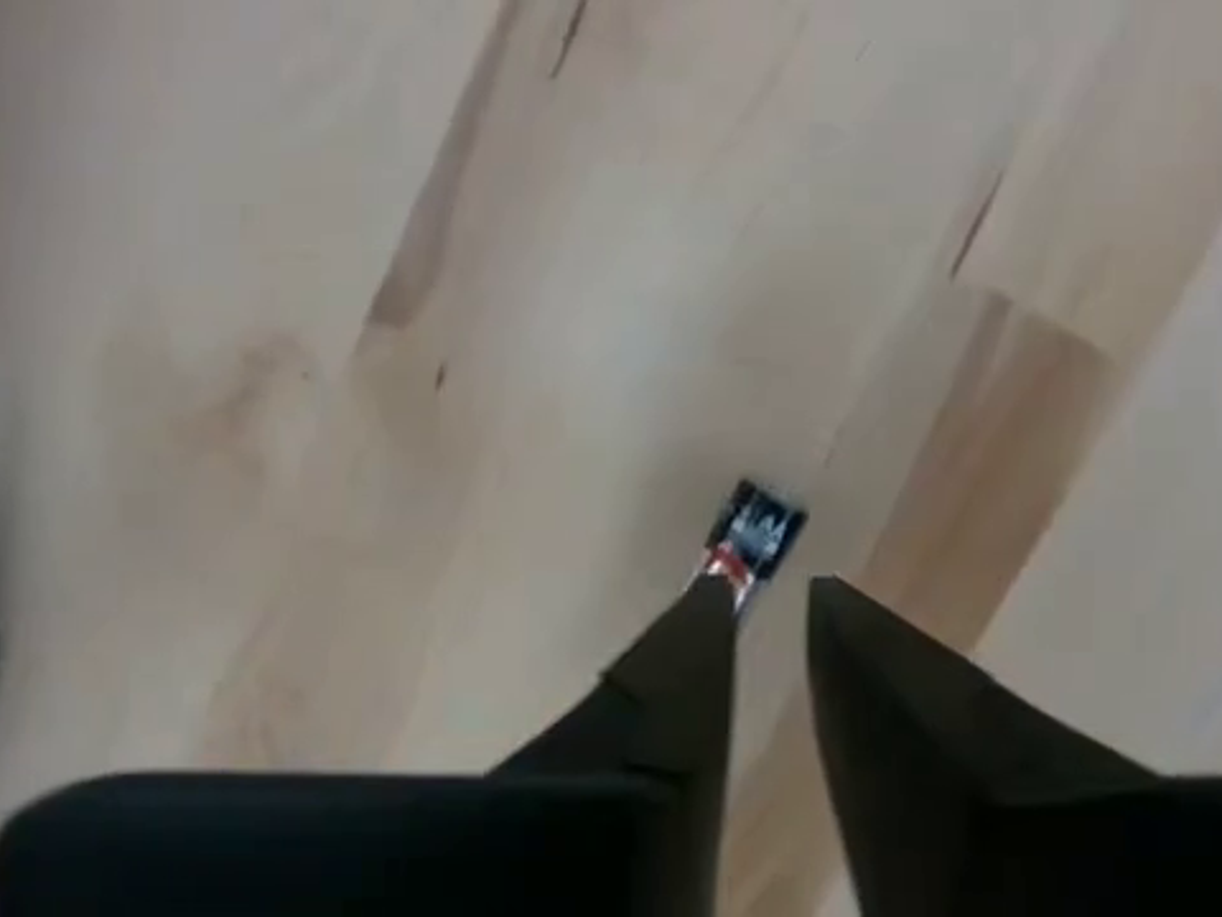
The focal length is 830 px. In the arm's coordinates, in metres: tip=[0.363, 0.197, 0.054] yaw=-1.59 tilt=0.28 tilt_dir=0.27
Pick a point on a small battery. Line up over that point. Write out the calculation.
Small battery: at (747, 533)
Spot straight below the gripper: (770, 553)
Error right in the image ≈ -0.005 m
Error up in the image ≈ 0.003 m
Image right, in the arm's axes = (cos(yaw), sin(yaw)) = (cos(-1.59), sin(-1.59)) = (-0.019, -1.000)
Image up, in the arm's axes = (-sin(yaw), cos(yaw)) = (1.000, -0.019)
Move = error right · image right + error up · image up = -0.005 · (-0.019, -1.000) + 0.003 · (1.000, -0.019) = (0.003, 0.005) m
Target = tip + move = (0.363, 0.197) + (0.003, 0.005) = (0.366, 0.202) m
Length of the move = √(0.003² + 0.005²) = 0.006 m
Lined up before the move (within 0.02 m)? 0.006 < 0.02, so yes
